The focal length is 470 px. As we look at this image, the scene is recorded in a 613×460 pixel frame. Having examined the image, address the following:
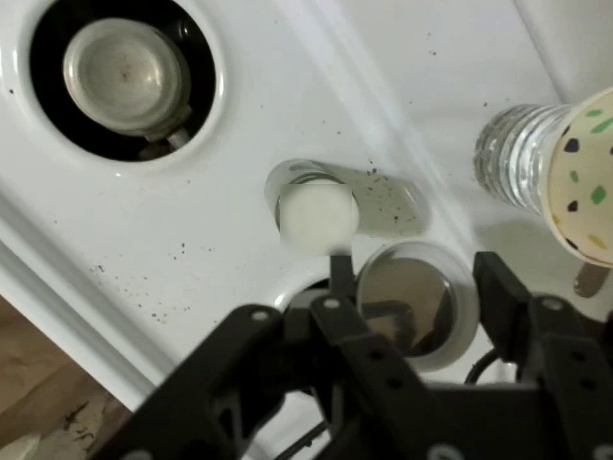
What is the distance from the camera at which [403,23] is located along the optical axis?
0.280 m

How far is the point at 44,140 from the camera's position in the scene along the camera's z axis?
0.282 metres

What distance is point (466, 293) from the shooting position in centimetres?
17.0

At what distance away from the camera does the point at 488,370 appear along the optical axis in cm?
36.4

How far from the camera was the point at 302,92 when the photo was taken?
0.298 meters

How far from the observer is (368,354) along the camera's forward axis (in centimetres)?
9.6

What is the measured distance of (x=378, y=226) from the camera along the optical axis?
13.07 inches

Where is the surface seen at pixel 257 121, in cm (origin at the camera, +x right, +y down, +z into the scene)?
(-3.1, -6.9, 29.8)

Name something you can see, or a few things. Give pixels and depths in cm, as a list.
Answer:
- lid [408, 303]: 17.7 cm

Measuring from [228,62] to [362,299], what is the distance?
182 mm

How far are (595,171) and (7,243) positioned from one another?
0.307 m

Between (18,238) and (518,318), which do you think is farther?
(18,238)

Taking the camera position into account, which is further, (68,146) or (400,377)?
(68,146)

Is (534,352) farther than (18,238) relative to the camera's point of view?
No

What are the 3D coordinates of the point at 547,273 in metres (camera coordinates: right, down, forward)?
(0.185, 0.034, 0.352)

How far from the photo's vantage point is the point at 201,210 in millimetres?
308

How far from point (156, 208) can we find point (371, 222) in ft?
0.474

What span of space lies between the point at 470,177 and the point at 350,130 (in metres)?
0.087
